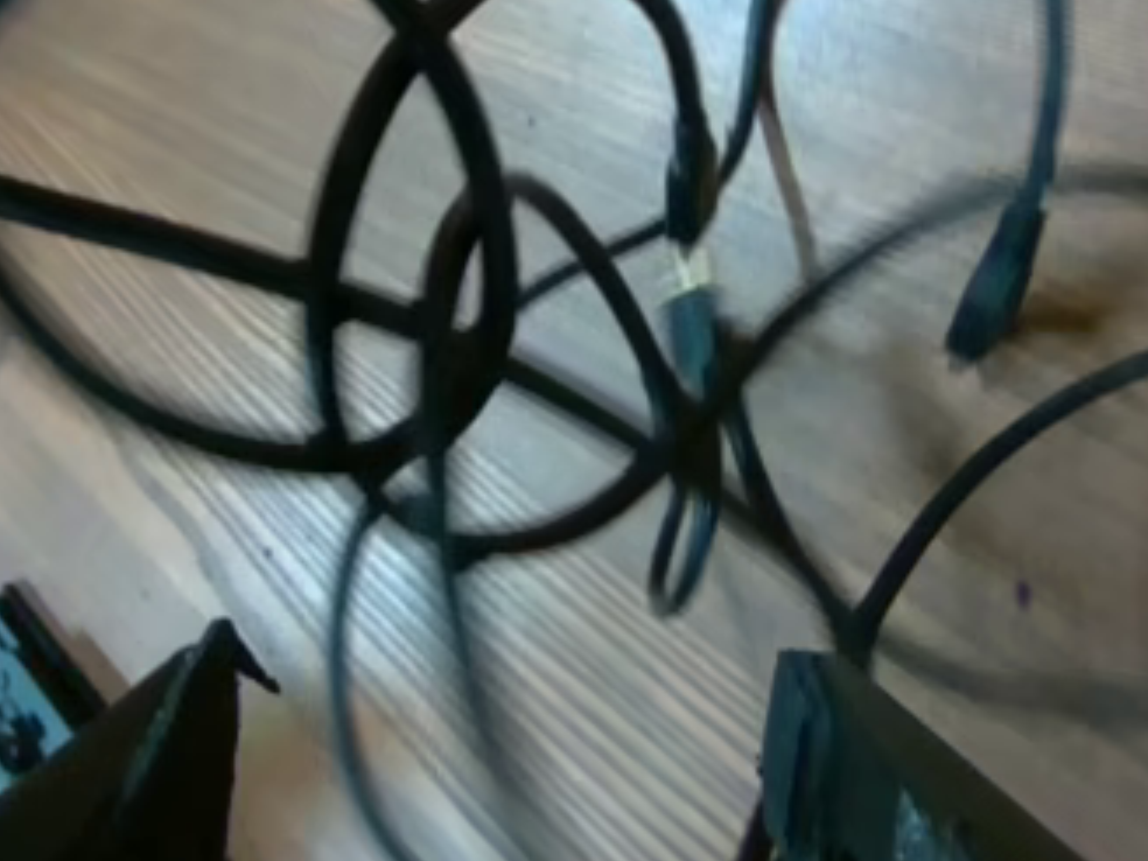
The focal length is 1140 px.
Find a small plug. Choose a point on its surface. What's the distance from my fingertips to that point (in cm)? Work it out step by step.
Where the fingertips would meet: at (514, 705), depth ≈ 9.5 cm
Small plug: at (985, 323), depth ≈ 29.6 cm
Forward = object depth - fingertip depth = 29.6 - 9.5 = 20.1 cm
Right of the fingertips ≈ 12.3 cm
Down from the fingertips ≈ -2.6 cm
Total distance = √(forward² + right² + down²) = √(20.1² + 12.3² + (-2.6)²) = 23.7 cm
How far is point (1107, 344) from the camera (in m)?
0.28
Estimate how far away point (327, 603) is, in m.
0.45
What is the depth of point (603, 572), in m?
0.37
